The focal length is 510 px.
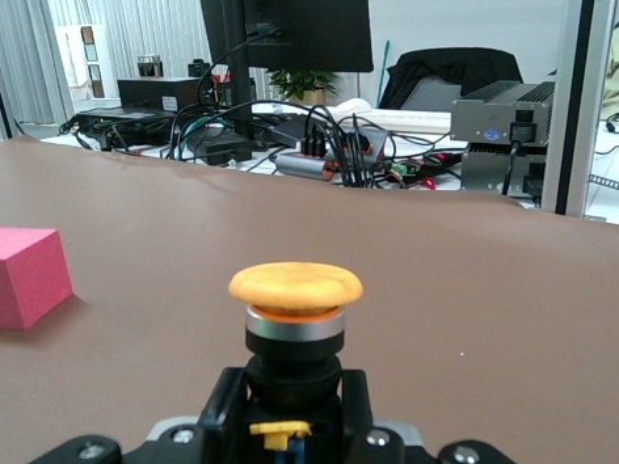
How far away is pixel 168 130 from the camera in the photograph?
3.519 ft

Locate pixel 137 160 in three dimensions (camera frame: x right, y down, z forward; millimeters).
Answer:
(-303, -126, 901)

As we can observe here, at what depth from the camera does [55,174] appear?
0.83 m

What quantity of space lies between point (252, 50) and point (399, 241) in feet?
2.31

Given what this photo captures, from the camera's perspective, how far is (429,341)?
0.34 m

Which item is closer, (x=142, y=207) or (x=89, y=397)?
(x=89, y=397)

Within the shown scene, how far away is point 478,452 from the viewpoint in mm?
109

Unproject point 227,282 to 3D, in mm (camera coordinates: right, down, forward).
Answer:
(-71, 44, 443)

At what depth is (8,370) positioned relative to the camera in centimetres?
34.1

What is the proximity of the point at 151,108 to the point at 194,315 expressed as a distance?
2.933 ft

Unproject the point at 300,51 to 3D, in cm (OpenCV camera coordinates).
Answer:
(-1.6, -34.3, 96.3)

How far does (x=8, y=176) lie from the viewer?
2.759 ft

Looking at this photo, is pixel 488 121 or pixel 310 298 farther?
pixel 488 121

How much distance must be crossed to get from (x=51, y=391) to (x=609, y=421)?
0.32 meters

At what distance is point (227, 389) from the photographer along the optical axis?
0.15m

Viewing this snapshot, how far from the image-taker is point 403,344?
13.55 inches

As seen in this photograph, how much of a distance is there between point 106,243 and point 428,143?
60.3cm

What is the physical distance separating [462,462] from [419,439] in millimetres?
22

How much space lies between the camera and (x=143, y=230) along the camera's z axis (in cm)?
57.8

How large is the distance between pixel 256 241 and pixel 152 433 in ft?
1.32

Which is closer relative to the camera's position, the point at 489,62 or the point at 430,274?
the point at 430,274

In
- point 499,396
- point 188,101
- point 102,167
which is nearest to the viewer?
point 499,396

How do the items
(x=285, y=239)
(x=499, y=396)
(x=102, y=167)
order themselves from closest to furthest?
(x=499, y=396) → (x=285, y=239) → (x=102, y=167)
